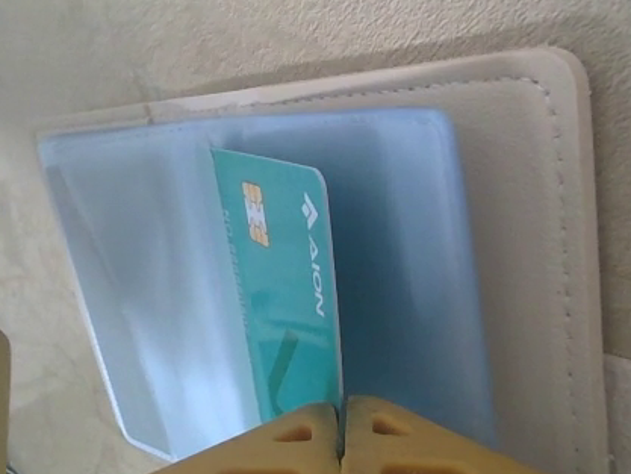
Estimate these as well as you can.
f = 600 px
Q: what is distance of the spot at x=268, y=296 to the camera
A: ~10.8 cm.
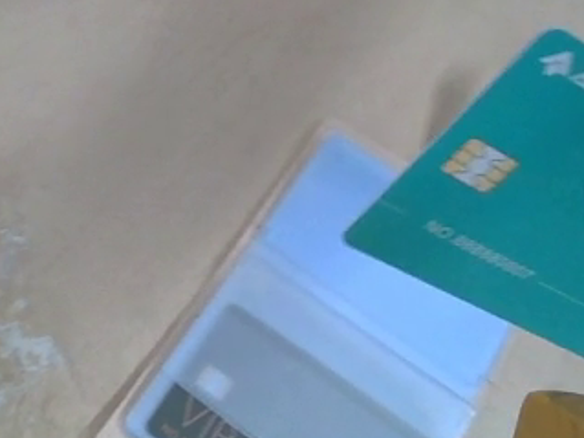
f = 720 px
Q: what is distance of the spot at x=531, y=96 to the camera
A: ~12.5 cm.
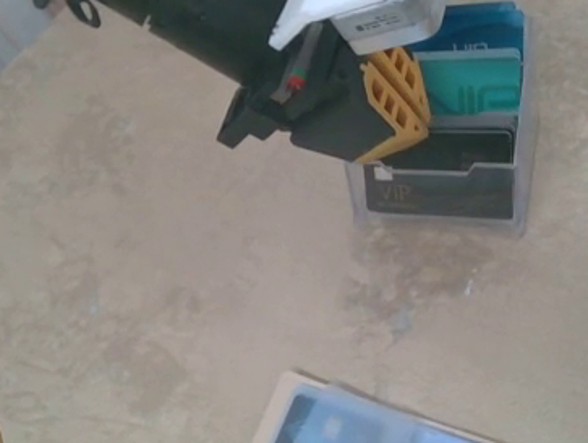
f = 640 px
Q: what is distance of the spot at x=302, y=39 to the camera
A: ~28.7 cm.
